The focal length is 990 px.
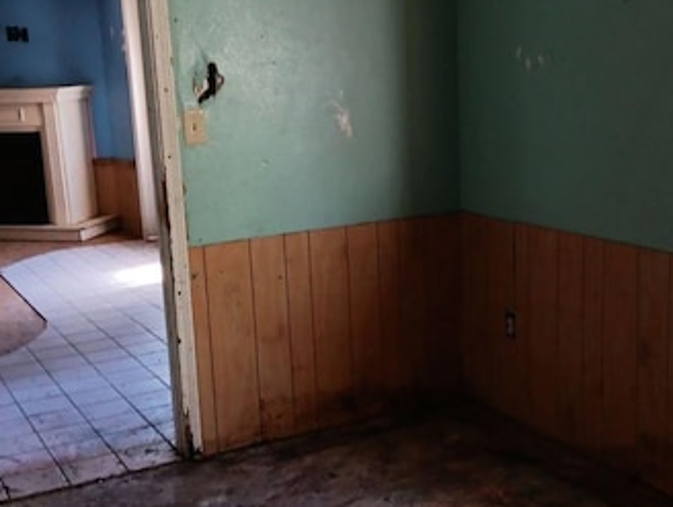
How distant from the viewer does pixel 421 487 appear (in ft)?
11.0

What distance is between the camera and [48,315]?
588cm

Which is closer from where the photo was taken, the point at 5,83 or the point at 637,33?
the point at 637,33

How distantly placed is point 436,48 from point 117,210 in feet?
17.4

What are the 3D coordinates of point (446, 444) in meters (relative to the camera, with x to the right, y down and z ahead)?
(0.41, 0.72, 3.71)

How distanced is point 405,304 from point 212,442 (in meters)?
0.93

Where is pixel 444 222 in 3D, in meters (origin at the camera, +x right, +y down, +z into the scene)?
(0.44, -0.12, 4.02)

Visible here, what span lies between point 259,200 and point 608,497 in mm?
1614

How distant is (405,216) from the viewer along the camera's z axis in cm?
395

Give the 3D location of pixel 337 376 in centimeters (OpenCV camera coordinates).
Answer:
(1, 49, 392)

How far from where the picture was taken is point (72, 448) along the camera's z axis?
3.84 m

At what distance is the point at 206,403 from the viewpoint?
3.69 meters

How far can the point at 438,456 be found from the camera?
360cm

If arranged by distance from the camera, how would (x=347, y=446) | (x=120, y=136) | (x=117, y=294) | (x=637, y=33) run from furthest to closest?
(x=120, y=136) > (x=117, y=294) > (x=347, y=446) > (x=637, y=33)

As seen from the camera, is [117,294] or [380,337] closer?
[380,337]

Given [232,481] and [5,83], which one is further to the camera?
[5,83]

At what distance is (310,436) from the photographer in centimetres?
386

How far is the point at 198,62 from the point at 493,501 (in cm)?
180

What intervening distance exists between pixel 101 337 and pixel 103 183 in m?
3.63

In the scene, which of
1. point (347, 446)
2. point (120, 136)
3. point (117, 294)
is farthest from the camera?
point (120, 136)

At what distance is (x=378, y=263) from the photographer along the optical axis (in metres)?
3.93

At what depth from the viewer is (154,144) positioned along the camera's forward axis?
3508mm

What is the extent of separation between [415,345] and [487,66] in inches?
45.3
